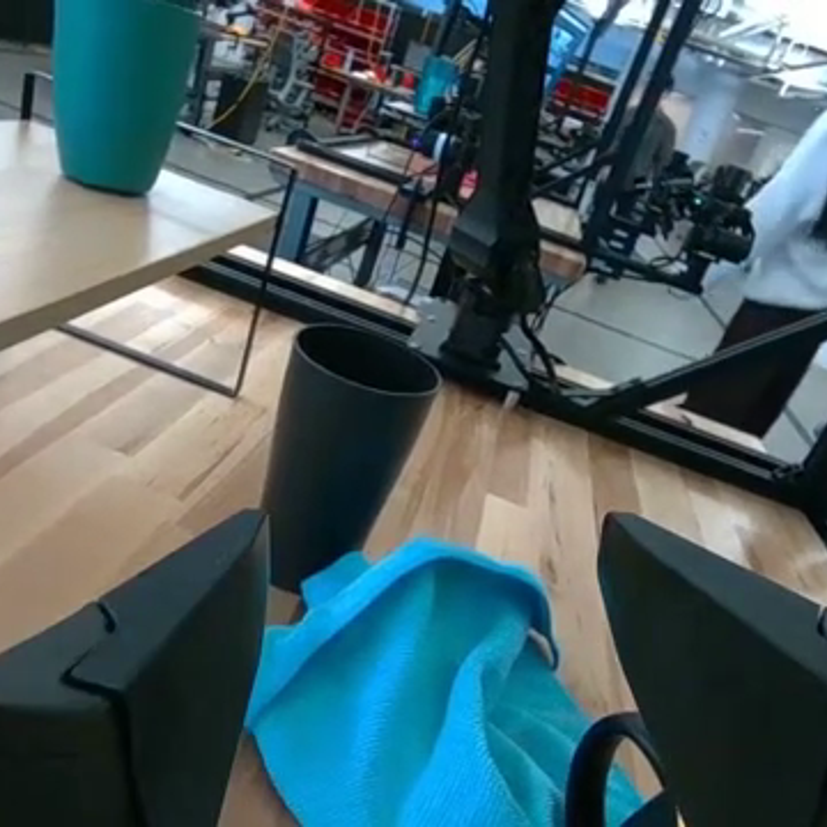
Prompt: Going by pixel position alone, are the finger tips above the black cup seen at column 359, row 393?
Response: No

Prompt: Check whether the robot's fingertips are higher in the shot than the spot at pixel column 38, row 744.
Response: Yes

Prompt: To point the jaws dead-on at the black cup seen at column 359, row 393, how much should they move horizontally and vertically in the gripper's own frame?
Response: Left by 0.021 metres, down by 0.053 metres

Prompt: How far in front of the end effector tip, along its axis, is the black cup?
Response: 0.238 metres

